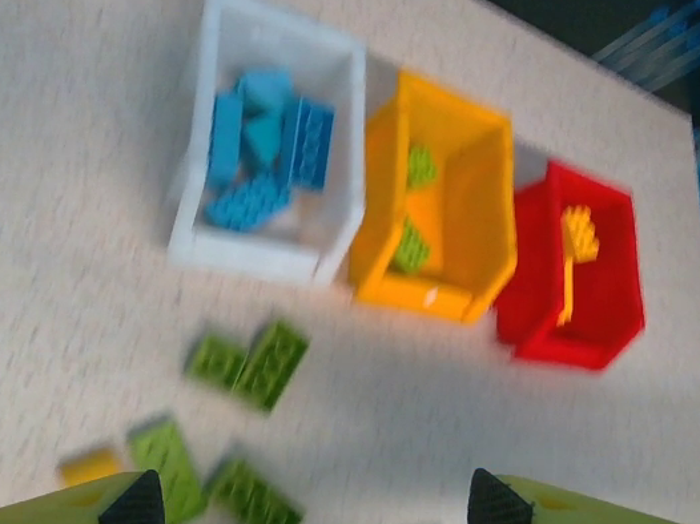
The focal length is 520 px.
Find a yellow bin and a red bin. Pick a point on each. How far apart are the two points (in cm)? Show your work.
Yellow bin: pixel (486, 205), depth: about 44.1 cm
Red bin: pixel (608, 278), depth: about 50.8 cm
Offset in the image plane: about 15.6 cm
Depth offset = 50.8 - 44.1 = 6.7 cm
Straight-line distance = sqrt(offset in the image plane^2 + depth offset^2) = sqrt(15.6^2 + 6.7^2) = 17.0 cm
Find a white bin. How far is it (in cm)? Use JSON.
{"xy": [250, 257], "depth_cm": 35.3}
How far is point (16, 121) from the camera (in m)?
0.34
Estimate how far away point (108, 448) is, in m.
0.33
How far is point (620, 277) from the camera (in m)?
0.50
